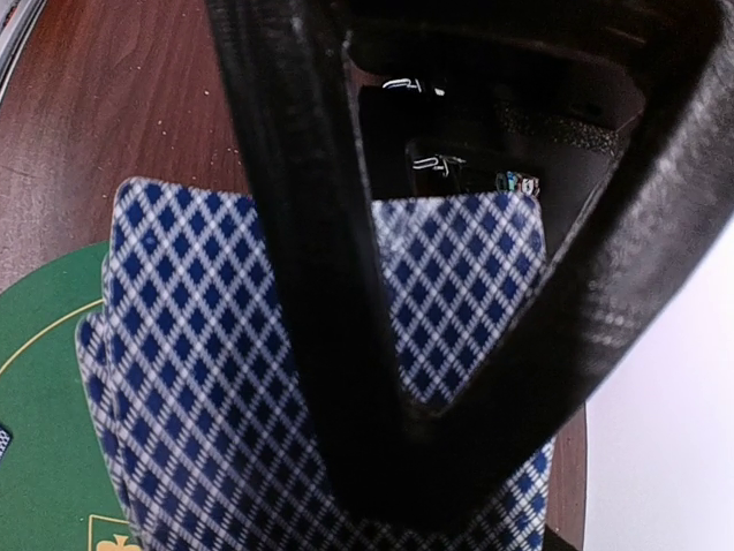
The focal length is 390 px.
which farther the spot at 418,149 vs the spot at 433,186 - the spot at 433,186
depth of the spot at 702,361 - 38 cm
farther-by the spot at 127,138 vs the spot at 553,180 - 15 cm
farther target (the spot at 438,444, the spot at 566,196) - the spot at 566,196
